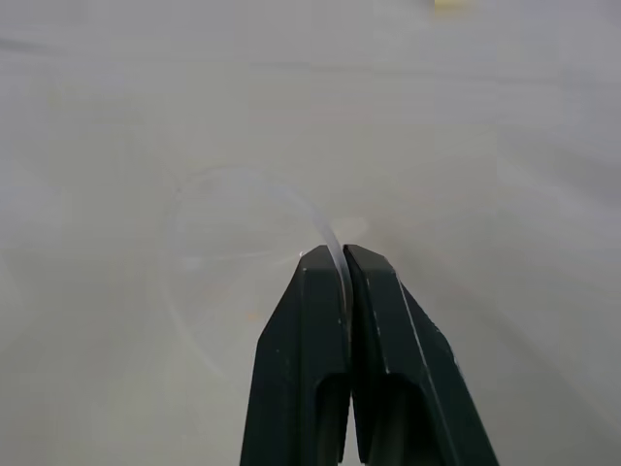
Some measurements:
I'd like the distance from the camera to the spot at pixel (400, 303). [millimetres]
69 millimetres

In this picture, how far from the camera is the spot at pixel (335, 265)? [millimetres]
79 millimetres

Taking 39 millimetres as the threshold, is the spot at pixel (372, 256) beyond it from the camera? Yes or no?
Yes

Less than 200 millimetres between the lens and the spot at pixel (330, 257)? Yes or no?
Yes

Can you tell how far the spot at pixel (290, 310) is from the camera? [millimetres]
69 millimetres

